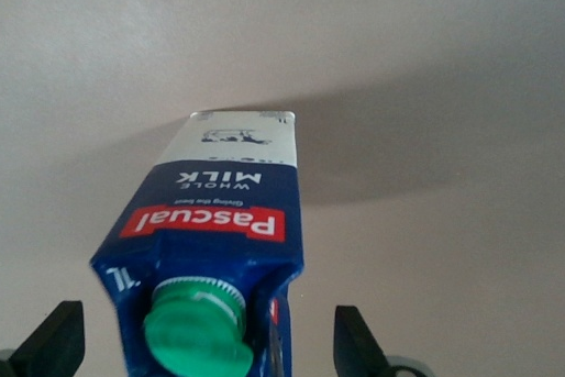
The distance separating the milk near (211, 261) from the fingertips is 4.7 cm.
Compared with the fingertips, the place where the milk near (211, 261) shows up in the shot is higher.
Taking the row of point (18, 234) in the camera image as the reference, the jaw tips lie below it.
